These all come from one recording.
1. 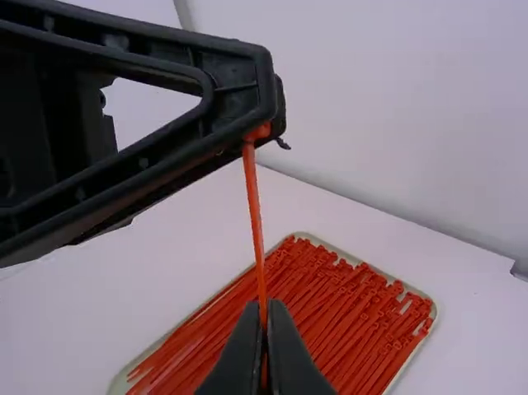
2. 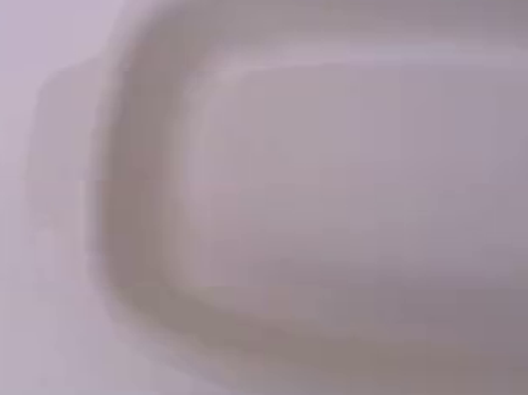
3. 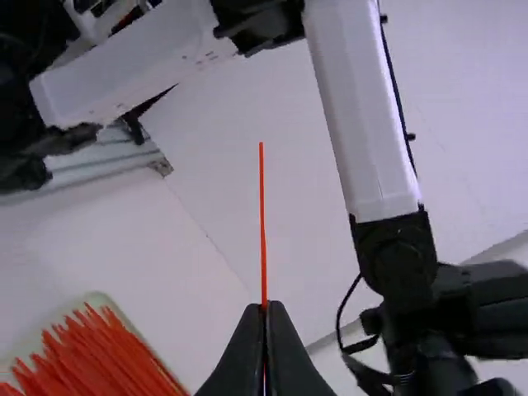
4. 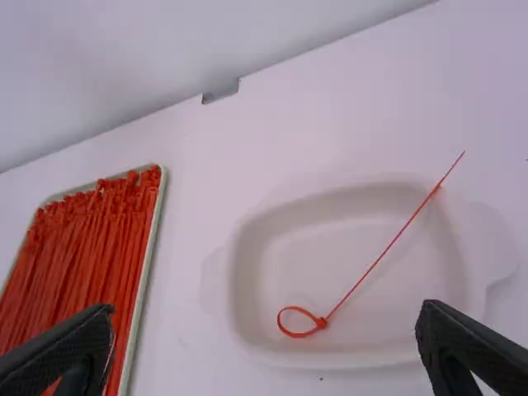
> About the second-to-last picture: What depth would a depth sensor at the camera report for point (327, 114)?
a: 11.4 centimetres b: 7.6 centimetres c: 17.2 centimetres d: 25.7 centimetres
d: 25.7 centimetres
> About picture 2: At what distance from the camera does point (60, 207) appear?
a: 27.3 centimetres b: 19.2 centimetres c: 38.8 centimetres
a: 27.3 centimetres
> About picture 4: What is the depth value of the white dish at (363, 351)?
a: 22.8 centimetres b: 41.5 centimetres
a: 22.8 centimetres
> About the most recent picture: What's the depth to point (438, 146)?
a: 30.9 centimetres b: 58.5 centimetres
a: 30.9 centimetres
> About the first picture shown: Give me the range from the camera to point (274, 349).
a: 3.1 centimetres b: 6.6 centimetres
b: 6.6 centimetres
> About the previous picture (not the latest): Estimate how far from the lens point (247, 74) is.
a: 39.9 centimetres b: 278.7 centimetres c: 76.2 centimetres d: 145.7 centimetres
c: 76.2 centimetres
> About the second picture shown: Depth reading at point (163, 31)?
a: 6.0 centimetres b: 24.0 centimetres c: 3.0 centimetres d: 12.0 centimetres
b: 24.0 centimetres
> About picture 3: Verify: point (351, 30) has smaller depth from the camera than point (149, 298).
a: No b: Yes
b: Yes
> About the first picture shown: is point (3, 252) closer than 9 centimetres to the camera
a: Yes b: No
a: Yes
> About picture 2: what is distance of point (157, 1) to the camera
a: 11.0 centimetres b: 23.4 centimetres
b: 23.4 centimetres
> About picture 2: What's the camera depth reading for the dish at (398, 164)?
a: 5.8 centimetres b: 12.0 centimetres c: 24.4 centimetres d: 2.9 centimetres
c: 24.4 centimetres
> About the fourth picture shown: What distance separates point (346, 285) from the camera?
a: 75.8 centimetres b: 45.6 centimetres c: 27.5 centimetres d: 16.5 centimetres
c: 27.5 centimetres
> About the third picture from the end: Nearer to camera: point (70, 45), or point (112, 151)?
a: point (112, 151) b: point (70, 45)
a: point (112, 151)
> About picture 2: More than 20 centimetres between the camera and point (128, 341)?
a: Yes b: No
a: Yes
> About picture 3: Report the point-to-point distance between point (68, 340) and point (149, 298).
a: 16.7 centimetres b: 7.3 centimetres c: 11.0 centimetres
a: 16.7 centimetres
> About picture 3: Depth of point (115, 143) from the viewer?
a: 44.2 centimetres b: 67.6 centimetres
b: 67.6 centimetres
